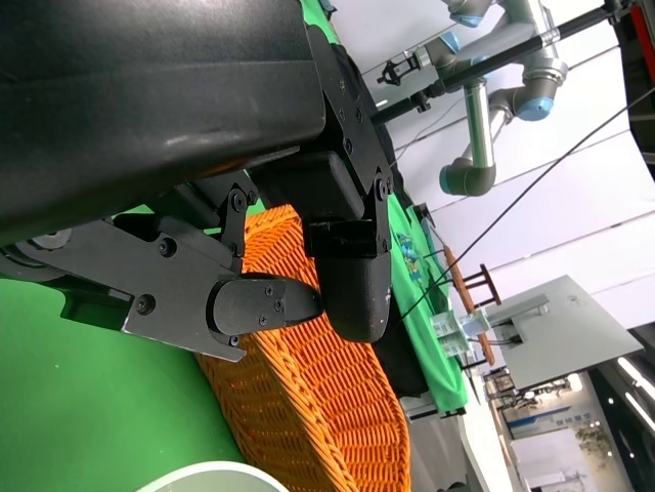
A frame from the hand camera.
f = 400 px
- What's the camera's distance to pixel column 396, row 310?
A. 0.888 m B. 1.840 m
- A
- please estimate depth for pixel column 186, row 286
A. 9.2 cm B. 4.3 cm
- A
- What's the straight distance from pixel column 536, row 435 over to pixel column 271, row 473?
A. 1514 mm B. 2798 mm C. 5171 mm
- C
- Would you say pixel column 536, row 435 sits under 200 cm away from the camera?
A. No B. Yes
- A
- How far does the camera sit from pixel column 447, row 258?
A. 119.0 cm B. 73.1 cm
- A
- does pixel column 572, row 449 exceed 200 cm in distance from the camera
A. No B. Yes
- B
